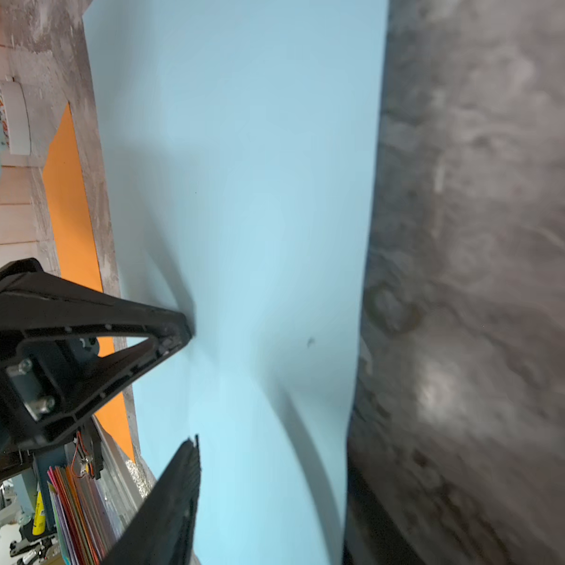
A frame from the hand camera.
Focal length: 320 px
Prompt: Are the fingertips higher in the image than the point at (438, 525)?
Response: Yes

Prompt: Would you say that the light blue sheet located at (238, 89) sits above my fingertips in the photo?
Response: Yes

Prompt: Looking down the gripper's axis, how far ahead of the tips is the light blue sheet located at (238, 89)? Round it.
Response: 4 cm

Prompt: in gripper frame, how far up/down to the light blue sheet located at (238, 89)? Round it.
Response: Up 9 cm

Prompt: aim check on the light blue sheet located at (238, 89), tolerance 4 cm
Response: No

